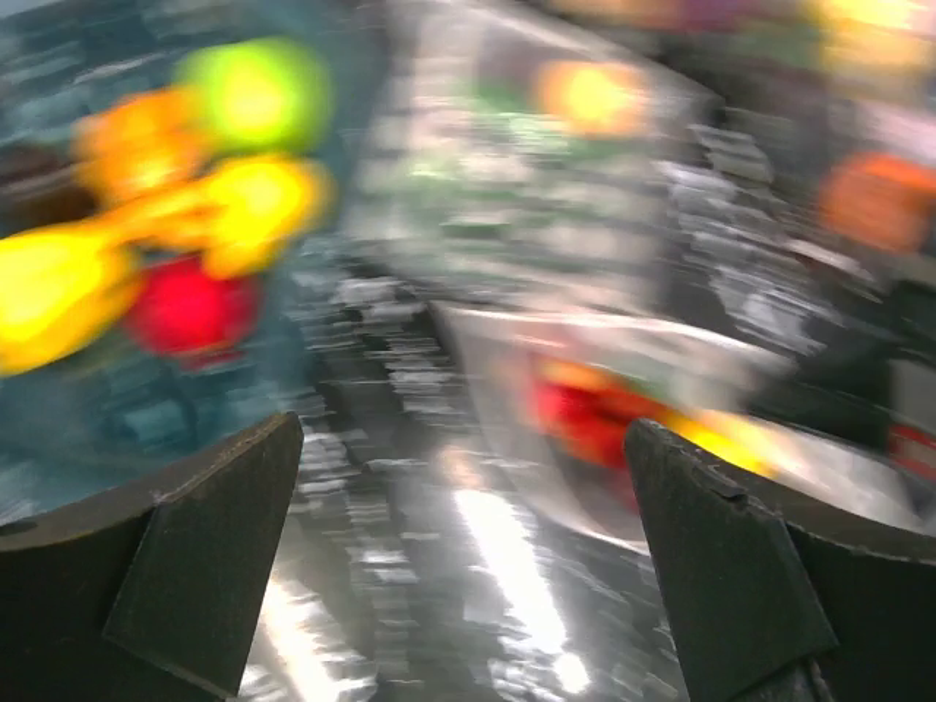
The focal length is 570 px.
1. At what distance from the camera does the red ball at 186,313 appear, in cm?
It's roughly 36.9 cm from the lens.
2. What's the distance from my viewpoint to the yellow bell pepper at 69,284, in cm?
37.5 cm from the camera.
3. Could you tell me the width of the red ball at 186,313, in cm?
Approximately 7.8 cm.
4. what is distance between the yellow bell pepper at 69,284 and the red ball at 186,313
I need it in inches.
Roughly 3.3 in in a straight line.
